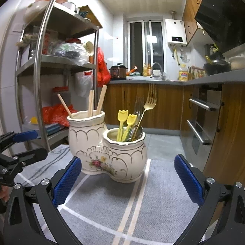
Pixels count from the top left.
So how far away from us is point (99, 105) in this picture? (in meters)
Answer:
About 0.268 meters.
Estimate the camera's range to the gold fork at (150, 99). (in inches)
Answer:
About 10.0 inches.
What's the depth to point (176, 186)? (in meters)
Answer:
About 0.194 meters.
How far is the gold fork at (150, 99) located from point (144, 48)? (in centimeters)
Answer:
About 230.5 centimeters.
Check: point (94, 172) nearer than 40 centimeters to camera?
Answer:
Yes.
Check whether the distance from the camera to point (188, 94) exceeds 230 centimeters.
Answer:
No.
